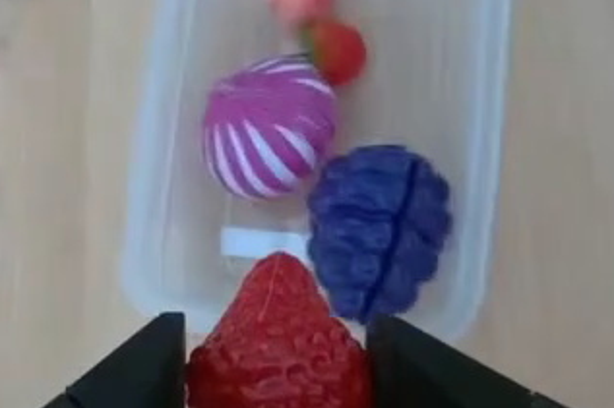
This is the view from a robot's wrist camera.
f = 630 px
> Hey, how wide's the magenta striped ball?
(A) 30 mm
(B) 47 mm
B
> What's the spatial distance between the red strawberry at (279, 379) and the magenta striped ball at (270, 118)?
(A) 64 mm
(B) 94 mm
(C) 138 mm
C
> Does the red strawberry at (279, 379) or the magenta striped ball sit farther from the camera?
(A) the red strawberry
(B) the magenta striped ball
B
